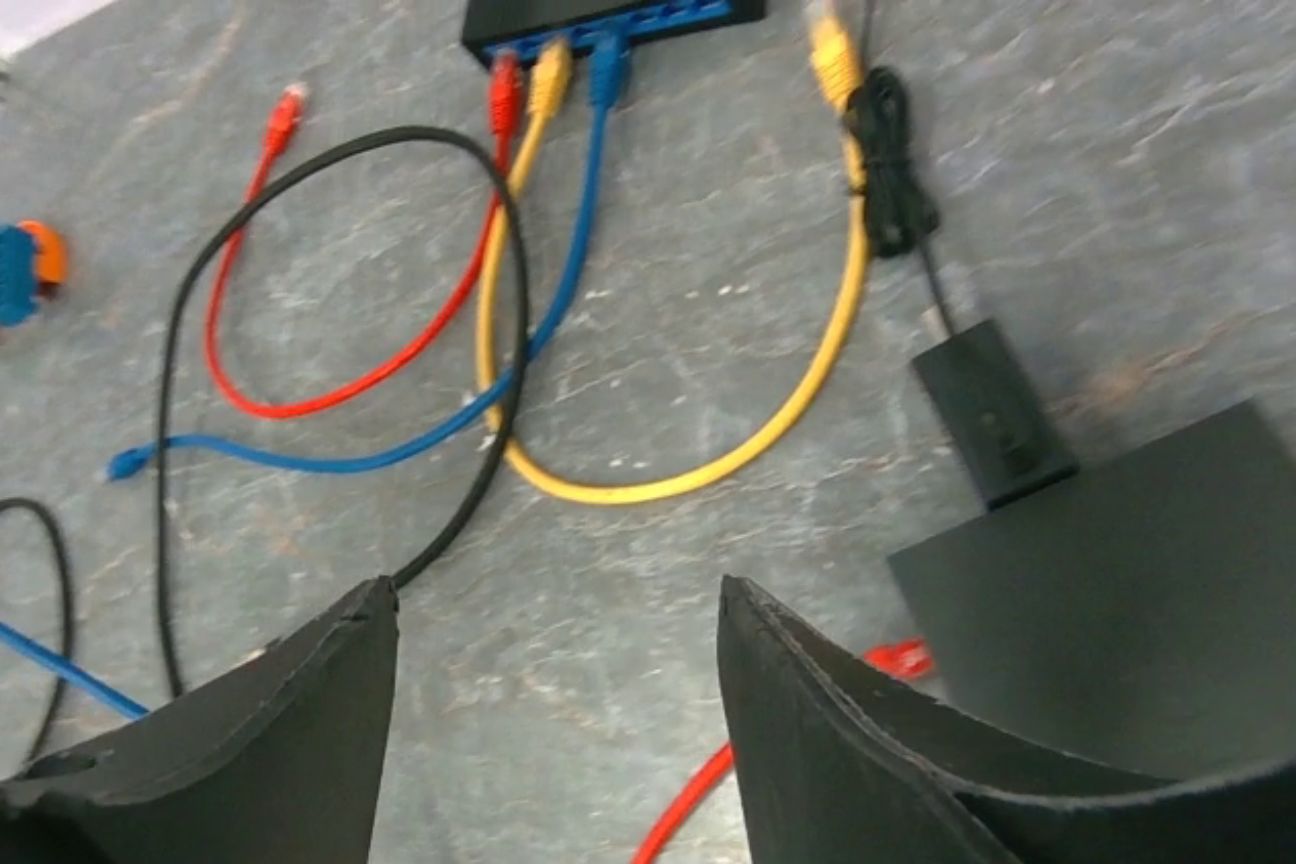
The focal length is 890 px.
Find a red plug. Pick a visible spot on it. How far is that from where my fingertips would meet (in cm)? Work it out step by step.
Where the fingertips would meet: at (558, 596), depth ≈ 14.9 cm
Red plug: at (289, 113), depth ≈ 50.1 cm
Forward = object depth − fingertip depth = 50.1 − 14.9 = 35.2 cm
Right of the fingertips ≈ -15.6 cm
Down from the fingertips ≈ -23.4 cm
Distance = √(forward² + right² + down²) = √(35.2² + (-15.6)² + (-23.4)²) = 45.1 cm
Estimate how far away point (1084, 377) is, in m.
0.263
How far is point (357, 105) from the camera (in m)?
0.483
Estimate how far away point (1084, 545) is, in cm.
23.2
